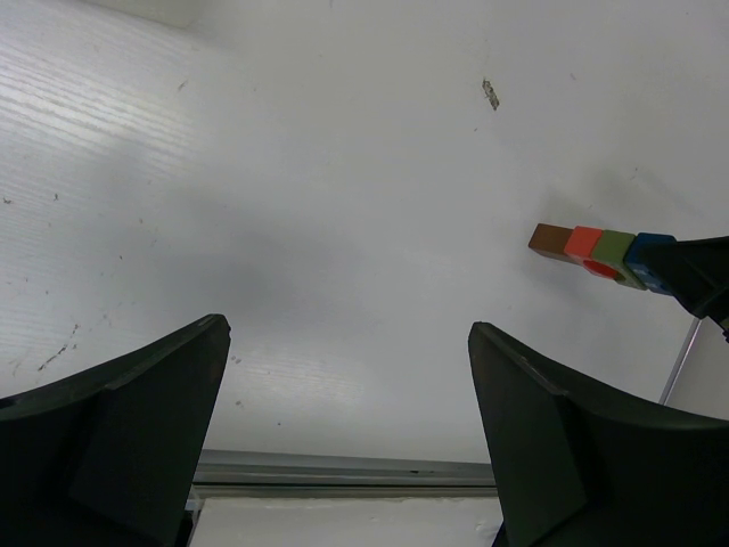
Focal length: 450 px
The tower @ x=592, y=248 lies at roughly 16.4 inches from the camera.
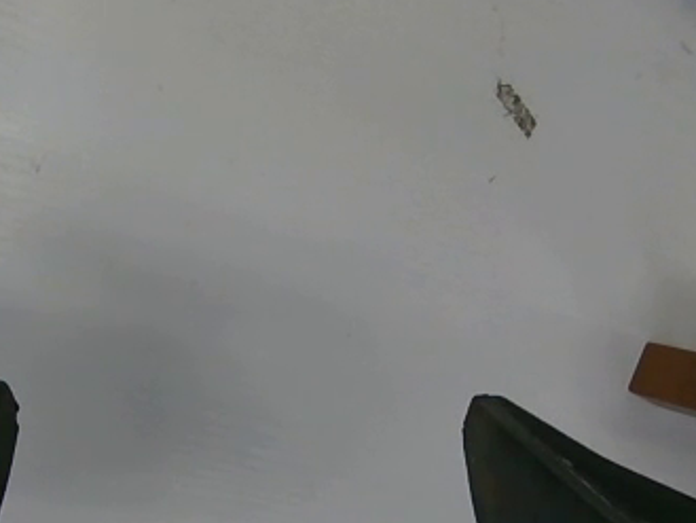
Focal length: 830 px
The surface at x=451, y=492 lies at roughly 16.4 inches from the camera.
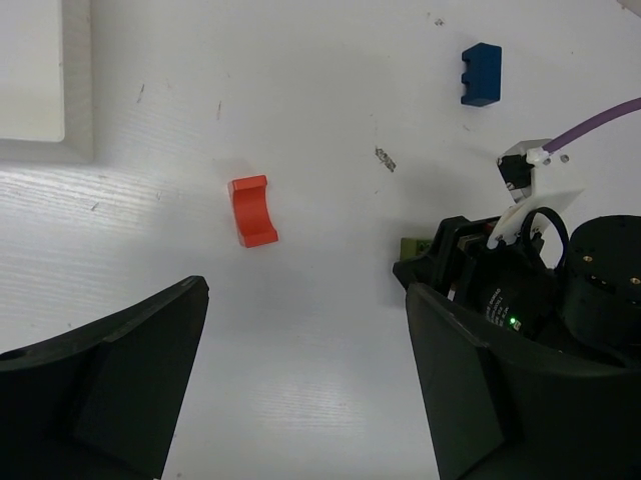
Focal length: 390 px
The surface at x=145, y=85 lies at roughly 12.9 inches from the camera.
